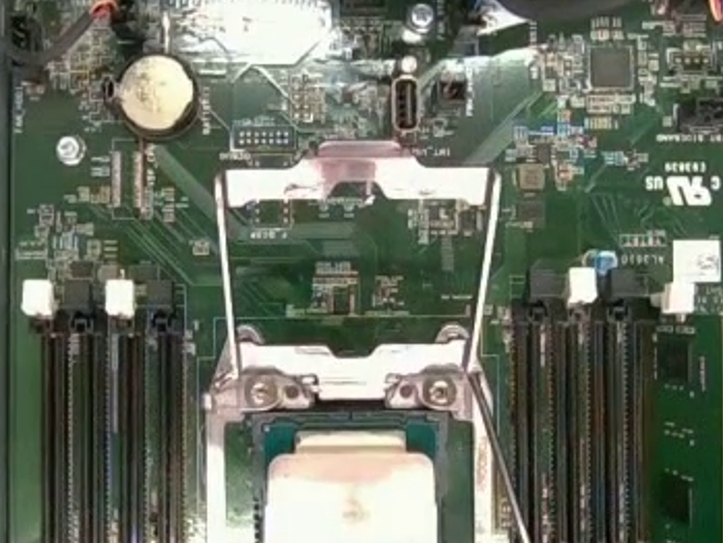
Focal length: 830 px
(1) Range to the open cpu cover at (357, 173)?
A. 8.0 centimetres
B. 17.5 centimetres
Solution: B
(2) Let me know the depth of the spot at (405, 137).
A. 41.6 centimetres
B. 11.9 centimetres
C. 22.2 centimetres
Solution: C
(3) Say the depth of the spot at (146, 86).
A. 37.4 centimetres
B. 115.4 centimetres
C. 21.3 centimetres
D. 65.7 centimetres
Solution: C
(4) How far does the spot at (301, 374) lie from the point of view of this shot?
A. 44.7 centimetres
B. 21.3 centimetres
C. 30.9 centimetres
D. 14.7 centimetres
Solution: B
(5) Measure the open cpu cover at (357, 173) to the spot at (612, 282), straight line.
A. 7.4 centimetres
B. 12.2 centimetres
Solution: A
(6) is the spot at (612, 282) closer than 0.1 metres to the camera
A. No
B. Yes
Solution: A
